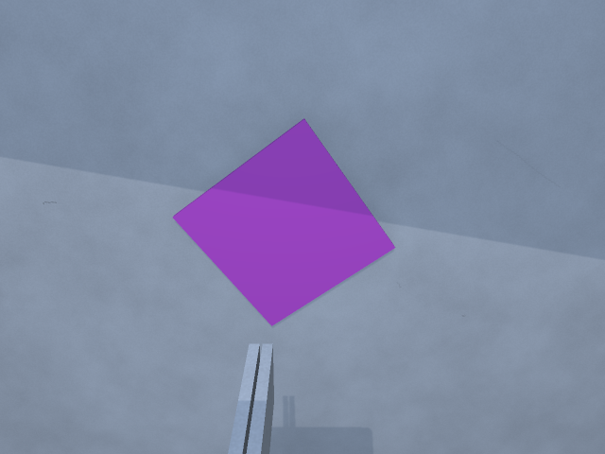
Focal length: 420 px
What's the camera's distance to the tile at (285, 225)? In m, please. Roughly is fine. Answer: Close to 0.23 m.
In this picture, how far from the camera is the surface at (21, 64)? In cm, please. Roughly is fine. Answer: 20 cm from the camera.
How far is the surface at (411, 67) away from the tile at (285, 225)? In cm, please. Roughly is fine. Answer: Roughly 10 cm in a straight line.
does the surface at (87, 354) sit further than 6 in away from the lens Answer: Yes.
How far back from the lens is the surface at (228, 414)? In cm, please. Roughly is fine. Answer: Around 29 cm.
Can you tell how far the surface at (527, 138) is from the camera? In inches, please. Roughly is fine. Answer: Its depth is about 9 in.
